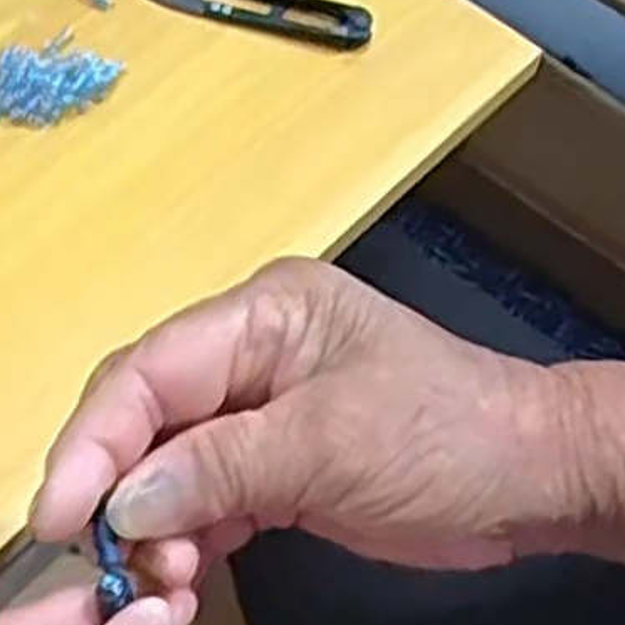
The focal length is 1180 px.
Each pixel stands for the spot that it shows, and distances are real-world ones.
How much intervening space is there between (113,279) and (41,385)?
4.6 centimetres

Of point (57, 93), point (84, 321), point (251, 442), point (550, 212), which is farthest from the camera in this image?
point (550, 212)

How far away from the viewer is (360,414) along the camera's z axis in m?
0.273

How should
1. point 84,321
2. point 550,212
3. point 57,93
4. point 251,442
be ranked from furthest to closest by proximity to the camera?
point 550,212 > point 57,93 > point 84,321 > point 251,442

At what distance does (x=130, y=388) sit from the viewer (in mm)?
272

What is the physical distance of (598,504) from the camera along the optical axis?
290 mm

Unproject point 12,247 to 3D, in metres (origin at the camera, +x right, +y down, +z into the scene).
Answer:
(-0.108, -0.023, 0.422)

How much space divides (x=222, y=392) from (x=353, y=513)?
0.137 feet

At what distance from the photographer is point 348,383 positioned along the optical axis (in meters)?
0.275

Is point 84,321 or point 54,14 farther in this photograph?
point 54,14

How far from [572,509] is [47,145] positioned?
25.6 centimetres

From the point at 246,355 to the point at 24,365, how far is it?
143 millimetres

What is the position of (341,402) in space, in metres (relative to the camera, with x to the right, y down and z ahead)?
(0.007, 0.021, 0.274)

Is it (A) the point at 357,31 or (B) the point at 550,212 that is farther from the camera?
(B) the point at 550,212

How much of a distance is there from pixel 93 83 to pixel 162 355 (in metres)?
0.211

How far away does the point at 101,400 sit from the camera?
10.66 inches

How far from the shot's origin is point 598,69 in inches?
43.19

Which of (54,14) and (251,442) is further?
(54,14)

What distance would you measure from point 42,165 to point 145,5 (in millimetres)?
93

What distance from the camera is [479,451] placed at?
0.914 ft

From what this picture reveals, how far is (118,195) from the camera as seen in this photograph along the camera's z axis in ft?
1.411

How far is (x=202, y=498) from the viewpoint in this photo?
0.886 ft

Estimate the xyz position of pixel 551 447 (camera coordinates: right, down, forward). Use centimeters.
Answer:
(5.7, 3.2, 28.4)
